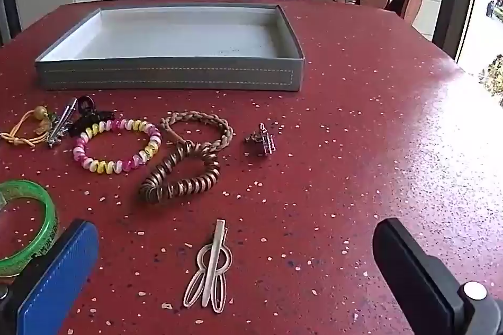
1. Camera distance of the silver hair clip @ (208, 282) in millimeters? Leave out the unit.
161
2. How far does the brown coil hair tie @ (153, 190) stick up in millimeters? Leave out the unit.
20
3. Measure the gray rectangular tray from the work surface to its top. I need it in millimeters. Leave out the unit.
37
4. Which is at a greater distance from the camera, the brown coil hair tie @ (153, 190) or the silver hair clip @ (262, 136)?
silver hair clip
